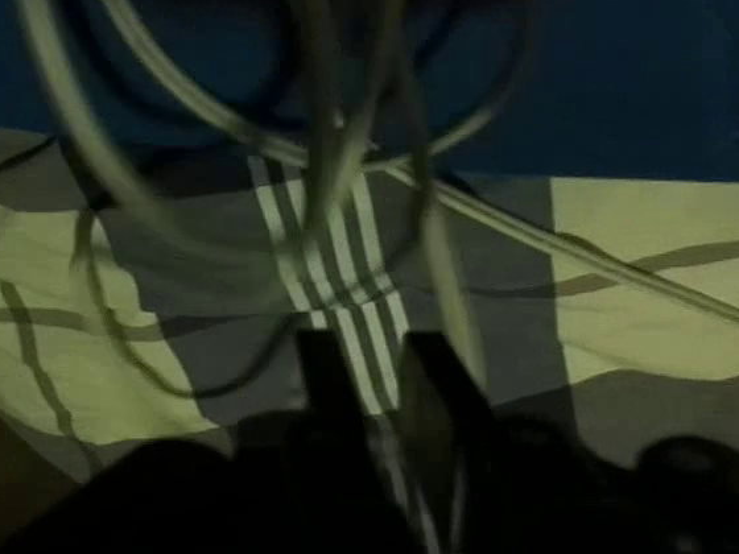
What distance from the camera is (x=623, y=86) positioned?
0.293 meters

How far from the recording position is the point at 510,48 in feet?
0.918

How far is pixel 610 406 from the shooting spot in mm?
425

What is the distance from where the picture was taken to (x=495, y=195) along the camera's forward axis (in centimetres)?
32.9

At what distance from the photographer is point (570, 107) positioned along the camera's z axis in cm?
29.7

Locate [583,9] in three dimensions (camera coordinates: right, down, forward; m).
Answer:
(0.056, -0.072, 0.272)

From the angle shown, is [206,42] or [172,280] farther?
[172,280]

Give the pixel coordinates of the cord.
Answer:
(325, 161)

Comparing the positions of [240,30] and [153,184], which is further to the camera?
[153,184]

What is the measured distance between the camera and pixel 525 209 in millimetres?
336

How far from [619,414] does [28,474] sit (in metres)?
1.389

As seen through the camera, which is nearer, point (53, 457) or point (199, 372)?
point (199, 372)

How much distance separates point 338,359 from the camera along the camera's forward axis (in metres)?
0.157

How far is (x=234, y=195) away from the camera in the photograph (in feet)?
1.052

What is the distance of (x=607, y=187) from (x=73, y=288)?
0.199 meters

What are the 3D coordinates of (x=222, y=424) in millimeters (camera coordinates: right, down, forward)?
(-65, 65, 424)

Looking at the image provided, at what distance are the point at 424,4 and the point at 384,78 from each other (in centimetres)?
2.3

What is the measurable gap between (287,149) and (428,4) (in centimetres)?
6.1
